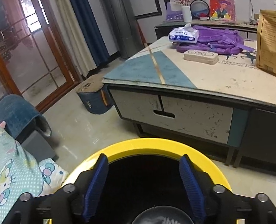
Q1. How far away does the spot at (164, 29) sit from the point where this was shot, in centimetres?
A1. 157.6 cm

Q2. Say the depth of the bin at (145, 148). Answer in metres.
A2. 0.256 m

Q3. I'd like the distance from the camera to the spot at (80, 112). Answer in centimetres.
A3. 147.2 cm

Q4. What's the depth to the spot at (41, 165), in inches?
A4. 9.4 in

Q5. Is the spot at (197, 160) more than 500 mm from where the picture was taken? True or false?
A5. False

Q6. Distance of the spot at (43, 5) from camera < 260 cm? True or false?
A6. True

